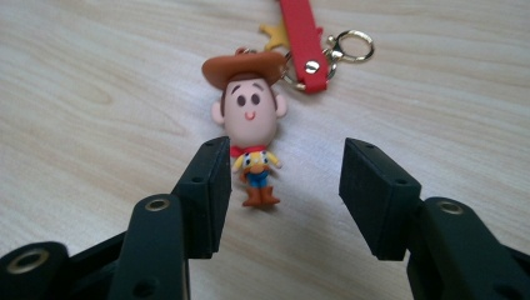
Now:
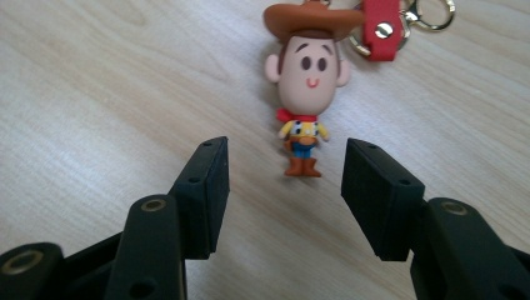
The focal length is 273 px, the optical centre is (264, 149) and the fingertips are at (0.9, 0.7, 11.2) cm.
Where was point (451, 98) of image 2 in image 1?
[393, 111]
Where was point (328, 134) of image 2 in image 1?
[280, 161]
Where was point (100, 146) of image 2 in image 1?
[69, 212]
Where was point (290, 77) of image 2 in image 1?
[231, 115]
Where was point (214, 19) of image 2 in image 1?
[169, 87]
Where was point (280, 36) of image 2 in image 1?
[222, 87]
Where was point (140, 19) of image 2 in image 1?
[107, 99]
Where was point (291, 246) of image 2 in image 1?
[264, 282]
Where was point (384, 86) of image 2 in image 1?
[327, 113]
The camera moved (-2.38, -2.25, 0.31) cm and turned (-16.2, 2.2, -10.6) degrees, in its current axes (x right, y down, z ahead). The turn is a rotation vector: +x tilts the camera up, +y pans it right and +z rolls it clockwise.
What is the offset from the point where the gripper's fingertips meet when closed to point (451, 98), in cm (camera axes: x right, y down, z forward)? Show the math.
Same point in image 1: (393, 111)
Lens distortion: small
Without the rotation = (393, 111) rotated by (16.2, -2.2, 10.6) degrees = (401, 55)
Parallax in x = 401 - 451 = -50 px
Pixels from centre = 401 - 264 = 137 px
Depth = (focal length * move right - pixels from centre * move ahead) / parallax = (273 * (-2.38) - 137 * 0.31) / (-50) = (-649.74 - 42.47) / (-50) = -692.21 / (-50) = 13.8 cm
Right of the camera = (x - centre x) * depth / focal length = (451 - 264) * 13.8 / 273 = 9.5 cm
Down from the camera = (y - centre y) * depth / focal length = (98 - 149) * 13.8 / 273 = -2.6 cm
From the fingertips = (right, down, depth) - fingertips = (9.5, -2.6, 13.8) - (0.9, 0.7, 11.2) = (8.6, -3.3, 2.6) cm
Between the fingers? no
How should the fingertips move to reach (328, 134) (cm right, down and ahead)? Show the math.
Same point in image 1: (280, 161)
Lens distortion: small
Without the rotation = (280, 161) rotated by (16.2, -2.2, 10.6) degrees = (275, 85)
Parallax in x = 275 - 328 = -53 px
Pixels from centre = 275 - 264 = 11 px
Depth = (focal length * move right - pixels from centre * move ahead) / parallax = (273 * (-2.38) - 11 * 0.31) / (-53) = (-649.74 - 3.41) / (-53) = -653.15 / (-53) = 12.3 cm
Right of the camera = (x - centre x) * depth / focal length = (328 - 264) * 12.3 / 273 = 2.9 cm
Down from the camera = (y - centre y) * depth / focal length = (134 - 149) * 12.3 / 273 = -0.7 cm
From the fingertips = (right, down, depth) - fingertips = (2.9, -0.7, 12.3) - (0.9, 0.7, 11.2) = (2.0, -1.4, 1.1) cm
Between the fingers? maybe
